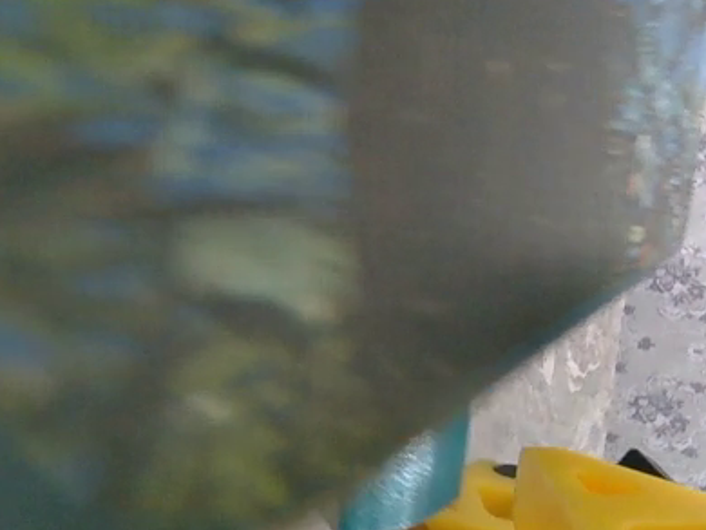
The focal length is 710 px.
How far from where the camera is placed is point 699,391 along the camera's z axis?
615 millimetres

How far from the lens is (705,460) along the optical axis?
61.4 centimetres

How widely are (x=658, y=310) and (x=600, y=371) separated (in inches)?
5.74

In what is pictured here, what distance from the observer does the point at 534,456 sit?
0.087 metres

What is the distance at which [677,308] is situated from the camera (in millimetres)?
622

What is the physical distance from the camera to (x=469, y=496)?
5.39 inches

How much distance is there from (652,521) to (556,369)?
1.109 feet

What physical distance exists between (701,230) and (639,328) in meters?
0.100

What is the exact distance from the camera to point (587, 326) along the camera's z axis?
46.0cm

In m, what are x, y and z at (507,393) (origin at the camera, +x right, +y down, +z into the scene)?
(0.069, 0.057, 0.322)

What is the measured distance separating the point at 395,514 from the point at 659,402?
584 millimetres

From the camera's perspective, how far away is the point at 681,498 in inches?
2.98

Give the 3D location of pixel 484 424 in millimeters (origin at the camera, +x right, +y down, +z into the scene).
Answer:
(54, 65, 298)

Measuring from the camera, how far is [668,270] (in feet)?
2.051

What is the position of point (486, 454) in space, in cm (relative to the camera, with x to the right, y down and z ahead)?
(5.6, 8.0, 30.6)

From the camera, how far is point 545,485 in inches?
3.22
